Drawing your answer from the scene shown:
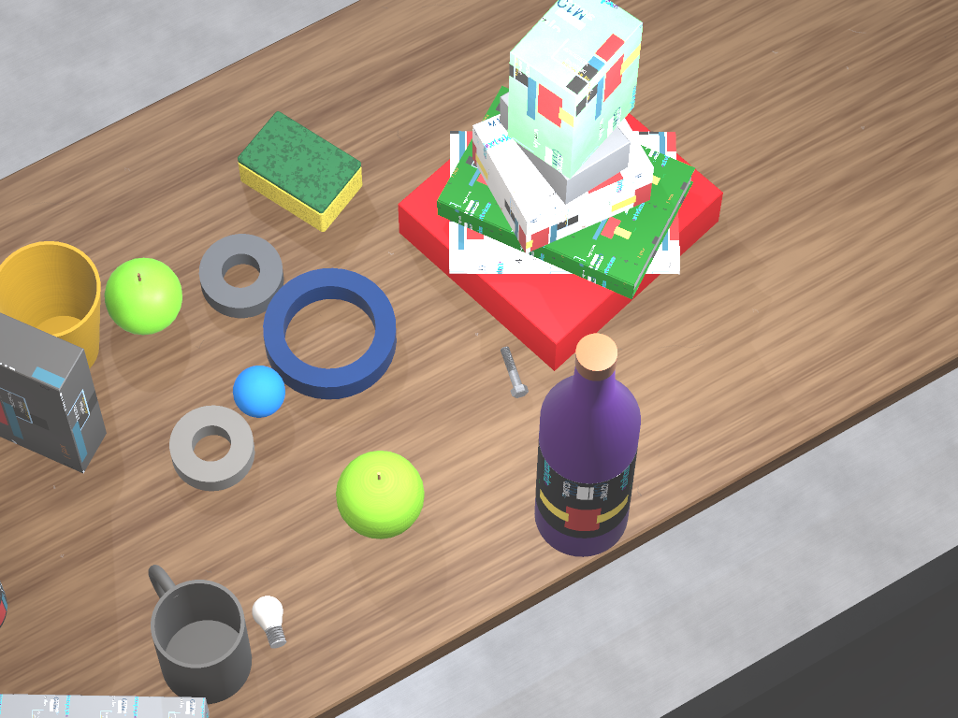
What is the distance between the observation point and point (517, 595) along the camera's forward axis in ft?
7.665

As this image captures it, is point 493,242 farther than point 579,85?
Yes

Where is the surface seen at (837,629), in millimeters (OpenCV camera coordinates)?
(231, 175, 1887)

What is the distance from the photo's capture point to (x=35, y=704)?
2.256 meters

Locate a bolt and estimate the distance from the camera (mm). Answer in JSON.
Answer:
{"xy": [514, 374], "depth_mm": 2409}

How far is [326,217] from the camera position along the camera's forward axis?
8.069ft

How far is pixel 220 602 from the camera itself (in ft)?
7.474

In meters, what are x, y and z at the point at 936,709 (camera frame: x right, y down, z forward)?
(0.344, 0.263, 2.201)

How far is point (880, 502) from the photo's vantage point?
314.7 cm

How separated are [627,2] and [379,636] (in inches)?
24.74

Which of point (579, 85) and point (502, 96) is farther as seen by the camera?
point (502, 96)

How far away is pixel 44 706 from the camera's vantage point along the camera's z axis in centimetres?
225.6

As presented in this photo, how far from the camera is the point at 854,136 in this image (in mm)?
2520

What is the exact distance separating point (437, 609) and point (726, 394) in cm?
30.3

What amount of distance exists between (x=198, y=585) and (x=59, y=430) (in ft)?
0.578

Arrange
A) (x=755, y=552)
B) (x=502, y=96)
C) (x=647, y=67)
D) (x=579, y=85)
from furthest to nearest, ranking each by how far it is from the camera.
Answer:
1. (x=755, y=552)
2. (x=647, y=67)
3. (x=502, y=96)
4. (x=579, y=85)

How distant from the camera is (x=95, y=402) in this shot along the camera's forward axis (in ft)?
7.659

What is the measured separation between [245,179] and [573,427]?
46.5cm
